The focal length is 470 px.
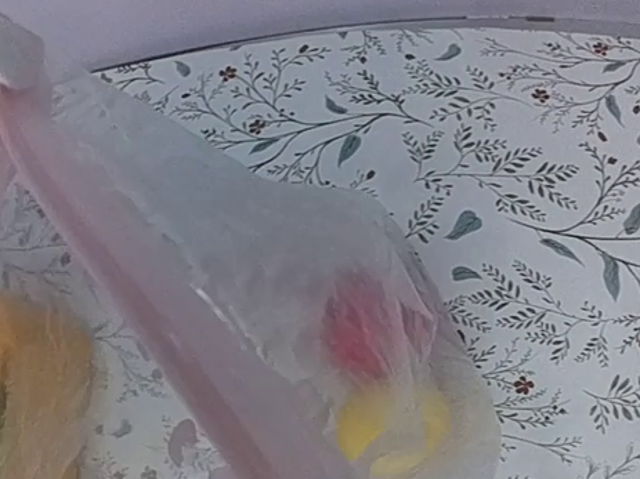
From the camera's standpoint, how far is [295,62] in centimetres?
43.6

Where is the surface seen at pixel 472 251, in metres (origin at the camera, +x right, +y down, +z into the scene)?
(0.119, 0.009, 0.357)

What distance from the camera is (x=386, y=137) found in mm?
396

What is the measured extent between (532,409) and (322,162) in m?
0.27

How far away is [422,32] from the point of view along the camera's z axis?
416 millimetres

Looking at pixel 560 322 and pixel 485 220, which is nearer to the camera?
pixel 560 322

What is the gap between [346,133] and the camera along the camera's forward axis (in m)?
0.41

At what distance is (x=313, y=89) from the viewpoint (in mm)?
424

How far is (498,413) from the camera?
0.32 m

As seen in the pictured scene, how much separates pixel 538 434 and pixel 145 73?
514mm

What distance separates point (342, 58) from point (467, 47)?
0.391 ft

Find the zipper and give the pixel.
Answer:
[151,294]

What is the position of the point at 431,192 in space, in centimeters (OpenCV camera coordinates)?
(9.1, -3.9, 37.6)

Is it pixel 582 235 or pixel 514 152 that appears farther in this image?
pixel 514 152

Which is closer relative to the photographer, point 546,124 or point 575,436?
point 575,436

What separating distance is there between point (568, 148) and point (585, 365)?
7.09 inches

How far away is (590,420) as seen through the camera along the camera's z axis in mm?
304

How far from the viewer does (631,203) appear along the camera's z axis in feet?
1.10
